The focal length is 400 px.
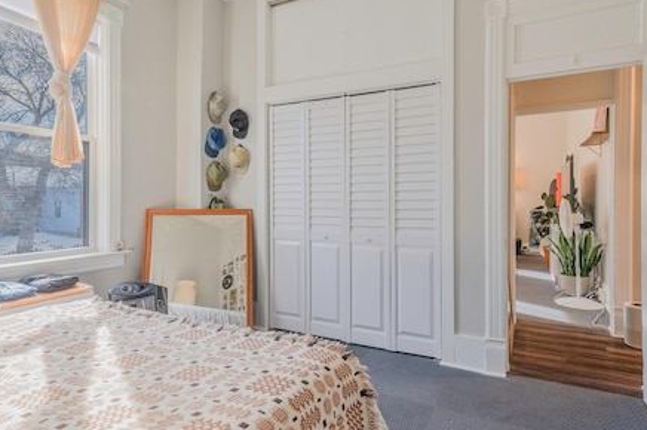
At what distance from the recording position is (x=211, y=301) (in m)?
3.36

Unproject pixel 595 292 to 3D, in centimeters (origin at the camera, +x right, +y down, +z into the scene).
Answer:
(310, 88, 444)

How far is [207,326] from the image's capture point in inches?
58.9

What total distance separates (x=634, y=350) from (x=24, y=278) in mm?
4277

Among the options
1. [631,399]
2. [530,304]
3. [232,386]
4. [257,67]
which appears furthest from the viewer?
[530,304]

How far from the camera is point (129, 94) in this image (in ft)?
10.3

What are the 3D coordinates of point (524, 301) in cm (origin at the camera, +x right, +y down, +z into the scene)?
(228, 97, 444)

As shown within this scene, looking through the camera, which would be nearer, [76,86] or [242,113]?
[76,86]

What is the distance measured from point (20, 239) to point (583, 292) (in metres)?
5.18

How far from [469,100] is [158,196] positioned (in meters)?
2.61

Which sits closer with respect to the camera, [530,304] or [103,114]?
[103,114]

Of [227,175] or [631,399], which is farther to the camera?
[227,175]

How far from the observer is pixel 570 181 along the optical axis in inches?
226

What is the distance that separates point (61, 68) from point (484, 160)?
2.84 meters

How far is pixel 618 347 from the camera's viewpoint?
3055 millimetres

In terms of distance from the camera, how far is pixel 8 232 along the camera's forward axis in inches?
99.7

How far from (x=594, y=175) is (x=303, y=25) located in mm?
4045

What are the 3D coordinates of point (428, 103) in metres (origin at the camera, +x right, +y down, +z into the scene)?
(0.75, -0.81, 2.79)

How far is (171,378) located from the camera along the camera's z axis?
1.08 meters

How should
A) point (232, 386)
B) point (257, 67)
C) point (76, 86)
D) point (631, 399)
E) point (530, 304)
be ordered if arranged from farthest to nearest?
1. point (530, 304)
2. point (257, 67)
3. point (76, 86)
4. point (631, 399)
5. point (232, 386)

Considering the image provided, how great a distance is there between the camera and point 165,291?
2878mm

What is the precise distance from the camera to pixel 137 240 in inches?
129

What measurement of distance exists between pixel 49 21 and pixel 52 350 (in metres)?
2.26
